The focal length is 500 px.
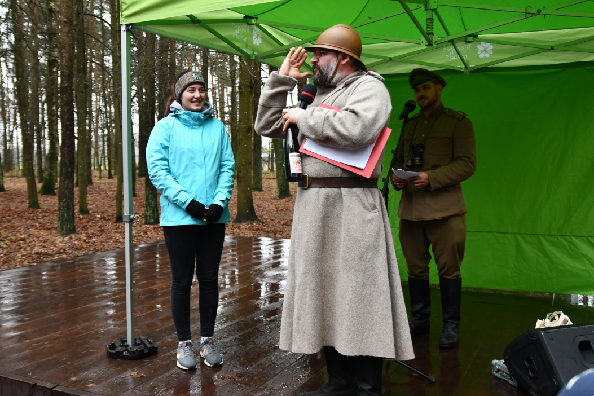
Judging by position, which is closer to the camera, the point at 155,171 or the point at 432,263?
the point at 155,171

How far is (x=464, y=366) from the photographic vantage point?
3.17 metres

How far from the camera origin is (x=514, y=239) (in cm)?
507

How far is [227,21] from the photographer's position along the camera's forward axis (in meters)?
3.94

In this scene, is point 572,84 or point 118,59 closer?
point 572,84

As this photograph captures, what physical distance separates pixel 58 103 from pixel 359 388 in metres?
10.8

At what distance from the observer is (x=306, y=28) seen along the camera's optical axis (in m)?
3.98

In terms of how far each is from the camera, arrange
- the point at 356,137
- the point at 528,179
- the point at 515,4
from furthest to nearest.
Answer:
the point at 528,179 > the point at 515,4 > the point at 356,137

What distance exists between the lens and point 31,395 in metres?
2.85

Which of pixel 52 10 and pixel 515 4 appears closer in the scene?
pixel 515 4

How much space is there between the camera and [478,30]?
12.2 feet

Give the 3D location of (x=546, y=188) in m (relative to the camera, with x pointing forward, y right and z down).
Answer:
(4.91, 2.43, -0.09)

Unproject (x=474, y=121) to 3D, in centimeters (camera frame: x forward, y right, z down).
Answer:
(515, 183, -79)

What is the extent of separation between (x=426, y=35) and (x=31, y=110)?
43.0 feet

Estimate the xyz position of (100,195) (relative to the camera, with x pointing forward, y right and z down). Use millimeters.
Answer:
(17988, -7107, -94)

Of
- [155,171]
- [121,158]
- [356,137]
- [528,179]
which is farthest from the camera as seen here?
[121,158]

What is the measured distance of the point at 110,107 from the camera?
17.5 meters

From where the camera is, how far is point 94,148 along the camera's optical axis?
28.7m

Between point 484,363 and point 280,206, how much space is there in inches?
455

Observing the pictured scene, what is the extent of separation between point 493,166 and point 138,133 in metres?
8.99

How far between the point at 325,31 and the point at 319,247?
1.06 m

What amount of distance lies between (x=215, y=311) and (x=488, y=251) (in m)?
3.17

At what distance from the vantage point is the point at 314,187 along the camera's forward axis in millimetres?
2454
